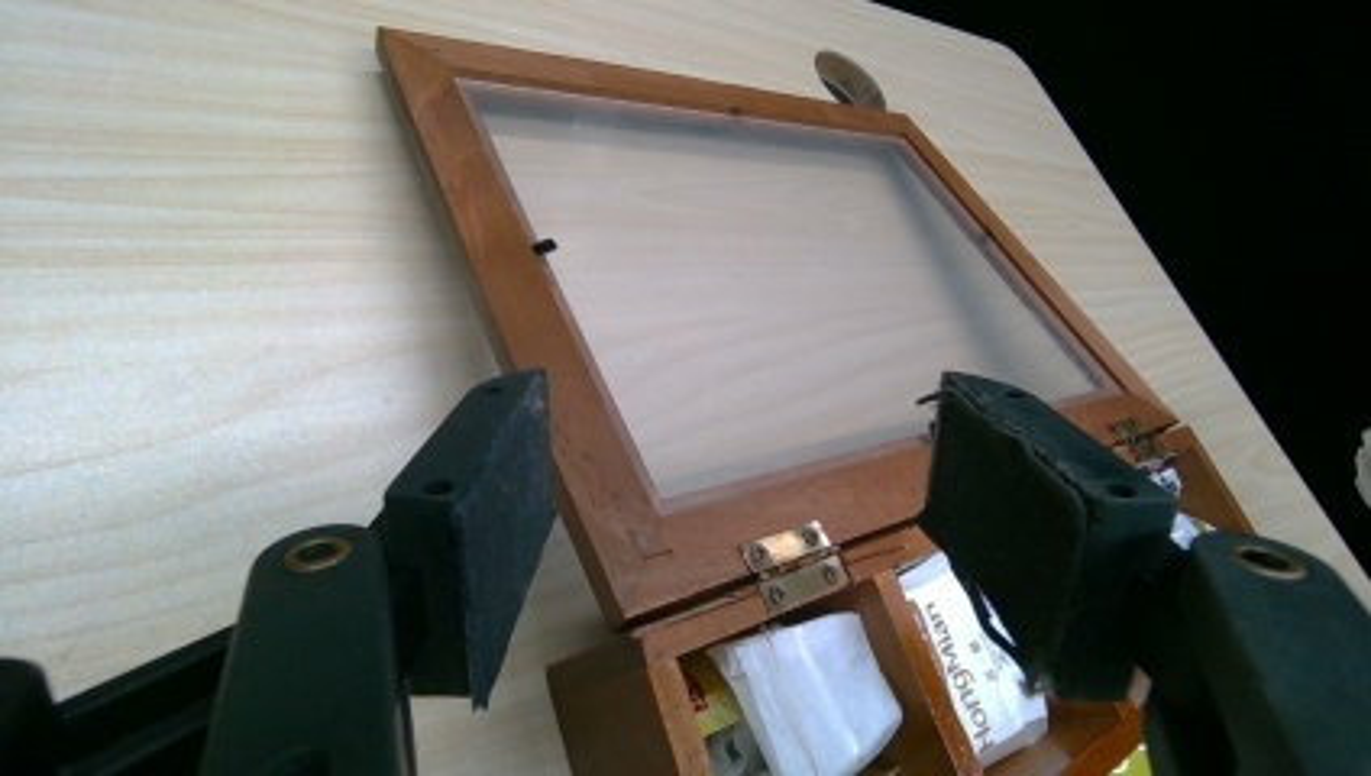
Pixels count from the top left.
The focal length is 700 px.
1. Which wording, closer to or farther from, turns 'the lid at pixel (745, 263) is ___ the lens than the brass hinge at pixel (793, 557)' into a correct statement?
1: farther from
2: closer to
1
2. When painting this scene from back to front, would the brass hinge be painted before the lid?
1: yes
2: no
2
3. If you slide a card upward over the picture from the bottom, which of the lid or the brass hinge disappears sooner?
1: the lid
2: the brass hinge
2
